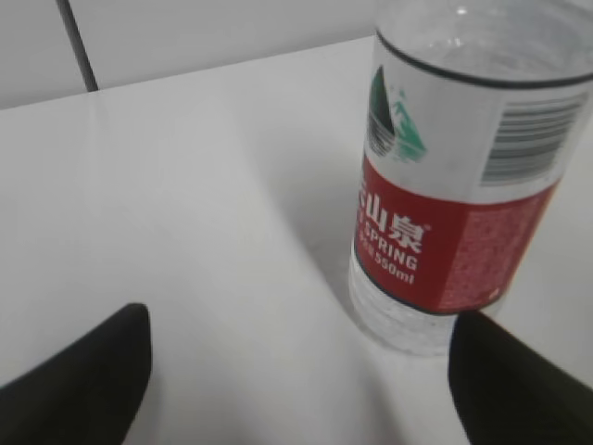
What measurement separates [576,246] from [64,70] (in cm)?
35.7

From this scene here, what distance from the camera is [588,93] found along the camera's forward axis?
0.348 ft

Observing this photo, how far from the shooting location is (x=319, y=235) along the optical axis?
0.236 meters

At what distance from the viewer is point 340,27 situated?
0.415 m

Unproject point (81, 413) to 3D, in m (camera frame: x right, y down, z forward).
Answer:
(-0.040, 0.038, 0.085)

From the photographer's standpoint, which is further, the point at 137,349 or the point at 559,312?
the point at 559,312

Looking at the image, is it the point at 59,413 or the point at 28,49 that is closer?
the point at 59,413

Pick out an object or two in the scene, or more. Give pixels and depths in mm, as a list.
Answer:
- bottle (454, 205): 125 mm

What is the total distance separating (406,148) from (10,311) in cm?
18.8

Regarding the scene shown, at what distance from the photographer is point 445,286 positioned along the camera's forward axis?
0.147m

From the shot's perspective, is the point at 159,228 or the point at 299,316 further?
the point at 159,228

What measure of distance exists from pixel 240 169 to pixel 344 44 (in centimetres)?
19.7

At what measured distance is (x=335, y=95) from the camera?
0.347m

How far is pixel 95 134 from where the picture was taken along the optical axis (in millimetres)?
313

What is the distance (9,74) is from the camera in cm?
33.6

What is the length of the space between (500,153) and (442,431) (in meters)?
0.105

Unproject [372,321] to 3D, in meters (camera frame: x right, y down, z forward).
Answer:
(0.030, 0.045, 0.181)

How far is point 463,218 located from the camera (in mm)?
127
